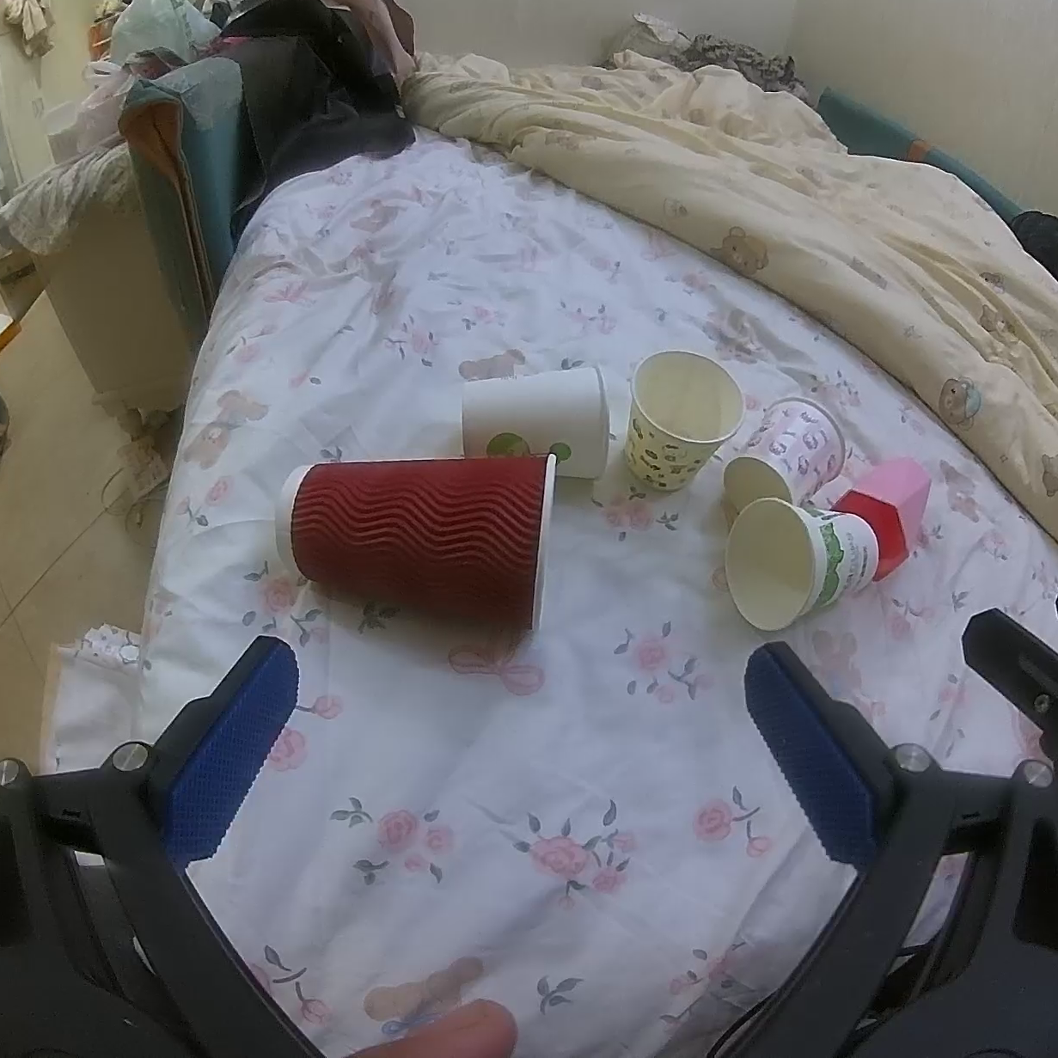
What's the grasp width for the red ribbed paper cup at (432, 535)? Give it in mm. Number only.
67
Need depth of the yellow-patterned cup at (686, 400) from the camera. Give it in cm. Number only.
29.8
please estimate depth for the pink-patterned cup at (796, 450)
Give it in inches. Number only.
11.6
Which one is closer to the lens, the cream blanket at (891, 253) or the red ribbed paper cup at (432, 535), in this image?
red ribbed paper cup
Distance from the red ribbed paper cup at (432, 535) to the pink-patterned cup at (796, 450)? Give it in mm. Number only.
224
